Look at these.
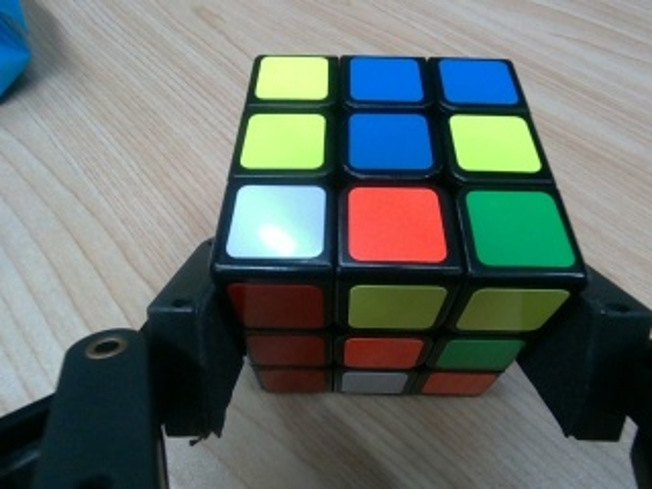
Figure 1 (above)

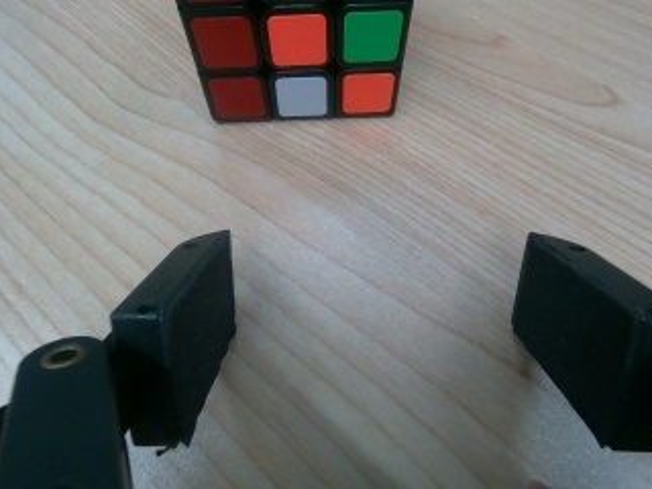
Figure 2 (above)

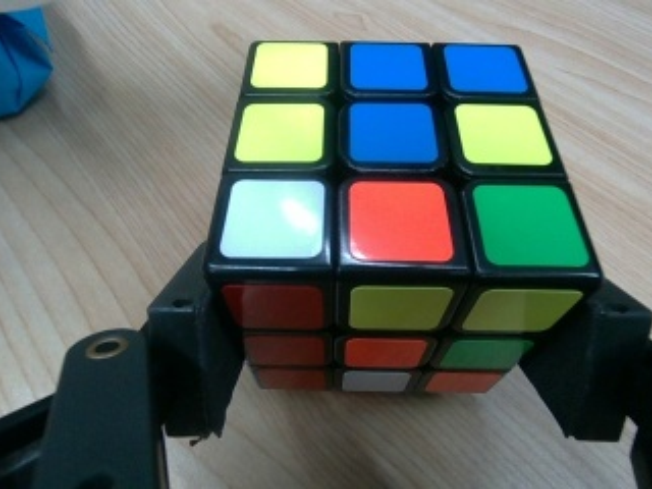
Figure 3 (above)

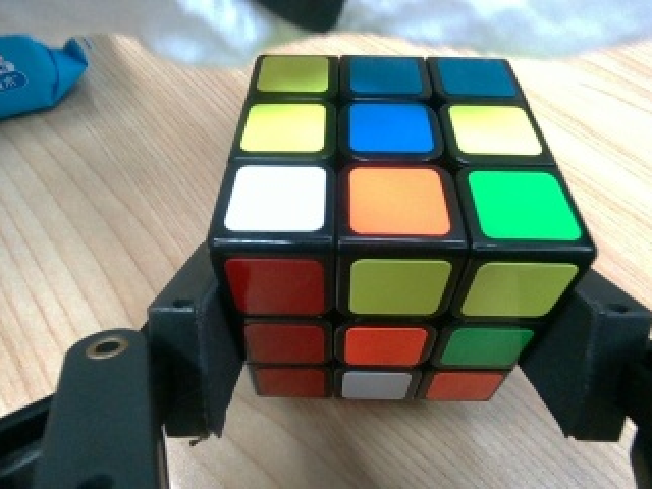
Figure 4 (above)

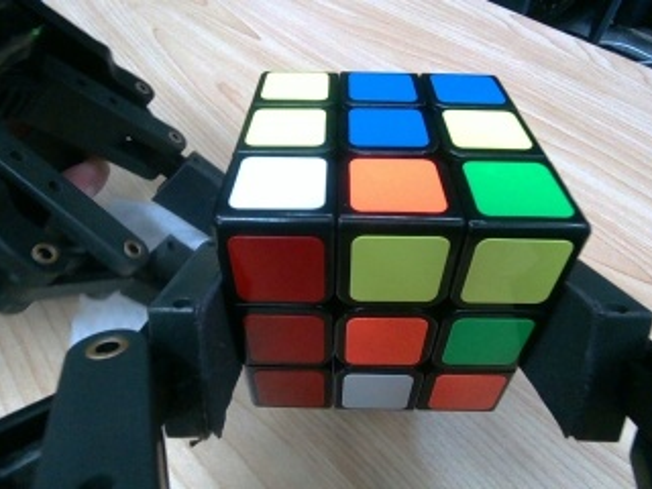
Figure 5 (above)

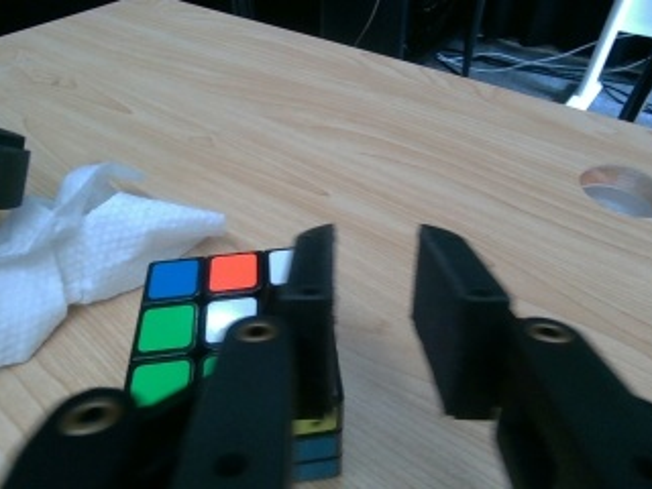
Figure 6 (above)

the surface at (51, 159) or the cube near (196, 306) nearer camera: the cube near (196, 306)
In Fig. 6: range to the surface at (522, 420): 7 cm
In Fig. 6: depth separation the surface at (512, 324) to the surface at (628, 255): 15 cm
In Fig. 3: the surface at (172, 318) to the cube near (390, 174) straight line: 4 cm
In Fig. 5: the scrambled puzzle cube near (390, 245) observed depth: 6 cm
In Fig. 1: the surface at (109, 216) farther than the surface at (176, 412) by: 7 cm
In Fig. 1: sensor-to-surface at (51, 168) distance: 16 cm
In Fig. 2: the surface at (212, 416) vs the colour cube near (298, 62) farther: the colour cube near (298, 62)
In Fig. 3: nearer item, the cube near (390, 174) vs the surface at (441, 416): the cube near (390, 174)
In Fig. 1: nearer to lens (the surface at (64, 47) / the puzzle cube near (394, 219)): the puzzle cube near (394, 219)
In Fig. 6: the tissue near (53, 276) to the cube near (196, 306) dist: 10 cm
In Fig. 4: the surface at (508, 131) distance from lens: 7 cm
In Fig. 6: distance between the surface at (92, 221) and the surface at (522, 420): 18 cm
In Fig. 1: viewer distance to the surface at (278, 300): 7 cm
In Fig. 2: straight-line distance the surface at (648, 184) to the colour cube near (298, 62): 10 cm
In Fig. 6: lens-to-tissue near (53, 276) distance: 19 cm
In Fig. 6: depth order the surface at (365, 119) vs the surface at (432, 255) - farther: the surface at (365, 119)
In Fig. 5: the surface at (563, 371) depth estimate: 7 cm
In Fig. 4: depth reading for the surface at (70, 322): 13 cm
